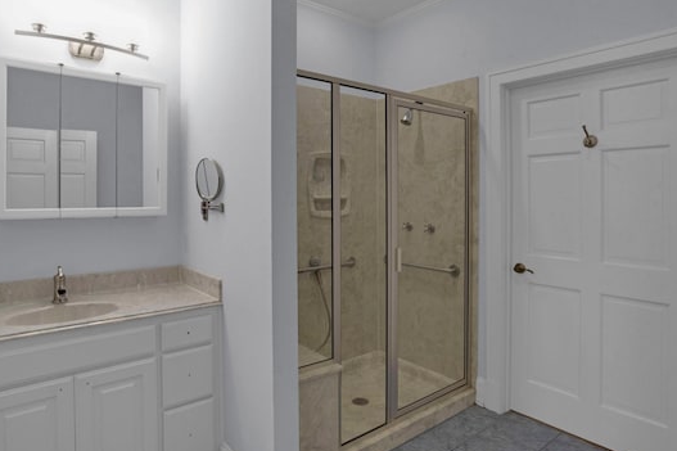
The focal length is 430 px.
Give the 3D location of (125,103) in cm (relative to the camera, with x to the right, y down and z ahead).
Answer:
(-113, -65, 220)

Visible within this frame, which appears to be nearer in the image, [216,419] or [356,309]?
[216,419]

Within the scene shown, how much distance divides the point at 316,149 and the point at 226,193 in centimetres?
49

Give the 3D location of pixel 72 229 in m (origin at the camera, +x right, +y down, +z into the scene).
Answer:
(-1.35, 0.02, 2.12)

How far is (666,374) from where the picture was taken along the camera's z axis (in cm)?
220

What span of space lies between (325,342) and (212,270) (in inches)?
26.6

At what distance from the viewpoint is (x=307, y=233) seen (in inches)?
85.1

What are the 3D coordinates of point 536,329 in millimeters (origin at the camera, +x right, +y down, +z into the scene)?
(1192, 625, 2678)

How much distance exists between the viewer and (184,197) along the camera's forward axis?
2424mm

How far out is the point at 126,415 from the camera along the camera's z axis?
1.82 meters

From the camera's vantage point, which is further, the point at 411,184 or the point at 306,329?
the point at 411,184

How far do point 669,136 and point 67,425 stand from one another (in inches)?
116

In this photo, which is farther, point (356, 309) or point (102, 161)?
point (356, 309)

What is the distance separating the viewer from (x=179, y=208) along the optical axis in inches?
96.9

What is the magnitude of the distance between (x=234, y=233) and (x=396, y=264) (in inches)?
38.5

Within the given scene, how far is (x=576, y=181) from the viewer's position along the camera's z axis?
246 centimetres

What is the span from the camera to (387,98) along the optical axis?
92.8 inches

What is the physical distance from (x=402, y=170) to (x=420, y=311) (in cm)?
90

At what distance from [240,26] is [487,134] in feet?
5.43

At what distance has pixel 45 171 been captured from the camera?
199cm

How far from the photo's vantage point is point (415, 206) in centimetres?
262
